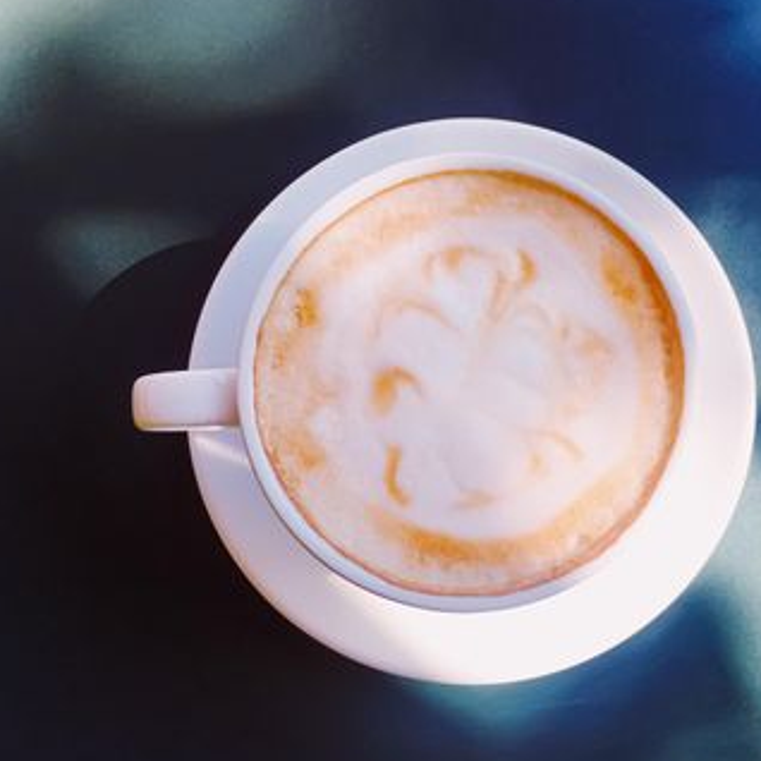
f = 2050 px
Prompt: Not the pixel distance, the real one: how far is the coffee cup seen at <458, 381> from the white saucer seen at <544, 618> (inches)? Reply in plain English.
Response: Around 2.6 in.

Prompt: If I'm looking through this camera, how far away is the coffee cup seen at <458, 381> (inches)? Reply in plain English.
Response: The camera is 19.3 in from the coffee cup seen at <458, 381>.

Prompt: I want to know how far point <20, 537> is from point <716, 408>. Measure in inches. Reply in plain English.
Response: Around 7.3 in.

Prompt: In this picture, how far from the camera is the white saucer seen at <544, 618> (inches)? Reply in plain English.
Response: It's roughly 20.2 in from the lens.

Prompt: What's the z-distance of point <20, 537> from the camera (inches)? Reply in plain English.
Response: 21.2 in.

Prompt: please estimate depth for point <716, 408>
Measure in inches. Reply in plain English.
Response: Looks like 20.2 in.

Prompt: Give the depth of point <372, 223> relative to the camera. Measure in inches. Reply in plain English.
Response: Roughly 19.3 in from the viewpoint.

